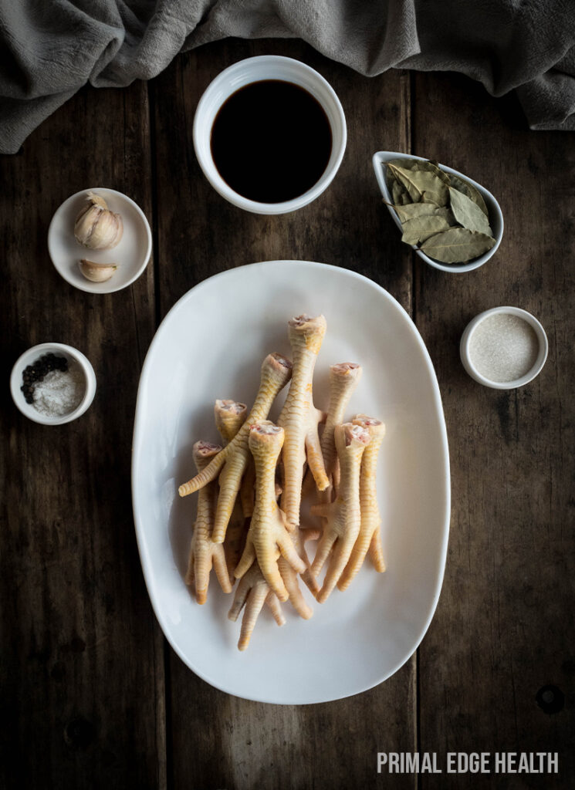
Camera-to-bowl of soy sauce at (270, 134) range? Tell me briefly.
Looks like 51.9 cm.
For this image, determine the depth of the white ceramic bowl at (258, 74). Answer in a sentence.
The camera is 52.7 cm from the white ceramic bowl at (258, 74).
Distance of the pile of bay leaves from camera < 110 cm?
Yes.
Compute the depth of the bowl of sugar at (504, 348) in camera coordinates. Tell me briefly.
56.5 cm, roughly.
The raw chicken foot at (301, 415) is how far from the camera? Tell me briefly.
Around 52.3 cm.
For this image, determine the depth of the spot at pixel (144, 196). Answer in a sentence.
That's 57.2 cm.
